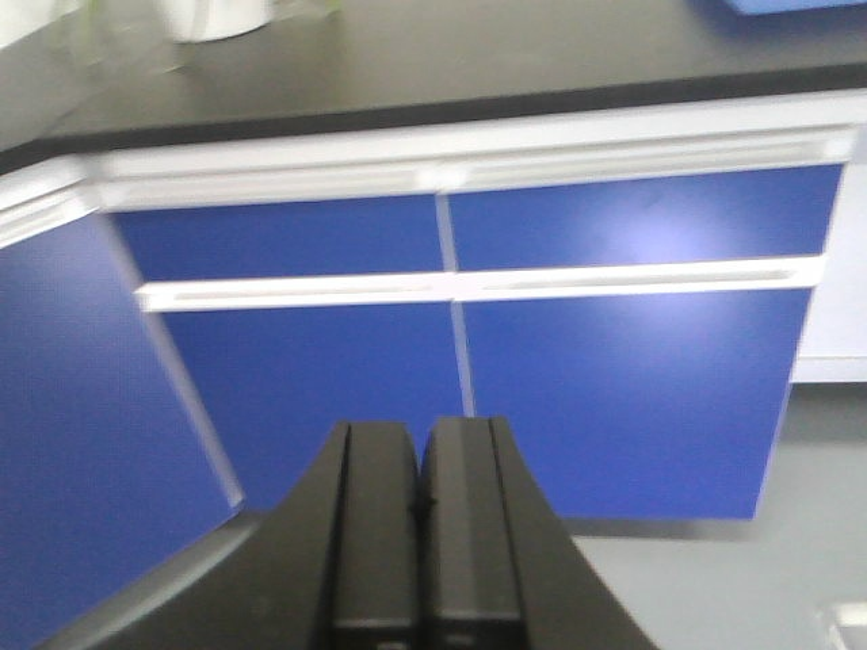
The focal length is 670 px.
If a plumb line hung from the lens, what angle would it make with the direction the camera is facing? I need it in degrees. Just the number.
49
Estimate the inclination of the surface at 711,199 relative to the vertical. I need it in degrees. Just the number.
2
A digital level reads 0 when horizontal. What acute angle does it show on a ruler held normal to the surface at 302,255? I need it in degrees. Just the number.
1
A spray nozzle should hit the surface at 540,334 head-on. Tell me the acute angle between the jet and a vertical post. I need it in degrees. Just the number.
88
